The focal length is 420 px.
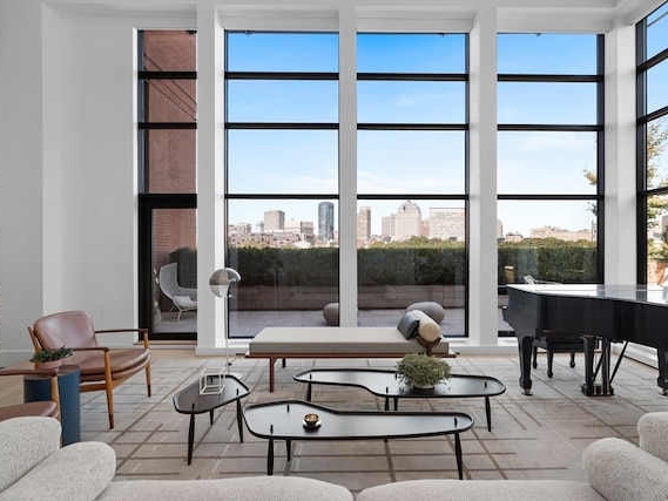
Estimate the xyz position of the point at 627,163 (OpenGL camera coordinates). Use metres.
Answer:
(4.18, 1.24, -5.85)

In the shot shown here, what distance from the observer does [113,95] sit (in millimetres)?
6128

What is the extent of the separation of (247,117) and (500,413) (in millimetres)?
5138

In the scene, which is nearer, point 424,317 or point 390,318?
point 424,317

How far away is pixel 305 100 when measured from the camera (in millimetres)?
6308

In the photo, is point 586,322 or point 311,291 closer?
point 586,322

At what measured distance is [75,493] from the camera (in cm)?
142

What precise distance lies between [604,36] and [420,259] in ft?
14.1

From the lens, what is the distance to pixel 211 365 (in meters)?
5.40

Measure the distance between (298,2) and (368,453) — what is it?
5695 millimetres

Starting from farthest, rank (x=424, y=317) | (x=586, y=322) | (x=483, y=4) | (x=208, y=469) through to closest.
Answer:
(x=483, y=4)
(x=424, y=317)
(x=586, y=322)
(x=208, y=469)

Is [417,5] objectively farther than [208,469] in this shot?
Yes

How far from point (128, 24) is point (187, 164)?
6.95 feet

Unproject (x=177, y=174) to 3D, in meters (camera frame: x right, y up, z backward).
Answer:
(-2.34, 1.15, -6.43)

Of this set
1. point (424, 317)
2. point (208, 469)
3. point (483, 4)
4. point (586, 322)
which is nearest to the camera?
point (208, 469)

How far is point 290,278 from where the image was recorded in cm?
636

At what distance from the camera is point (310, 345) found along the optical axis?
4.35 m

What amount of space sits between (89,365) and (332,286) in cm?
339

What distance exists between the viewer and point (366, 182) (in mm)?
6303

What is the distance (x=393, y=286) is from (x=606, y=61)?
4.58 m

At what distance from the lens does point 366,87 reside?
6.28m

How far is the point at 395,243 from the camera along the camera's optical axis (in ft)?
20.8

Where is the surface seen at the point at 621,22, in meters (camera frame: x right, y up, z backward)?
(4.09, 3.23, -5.84)
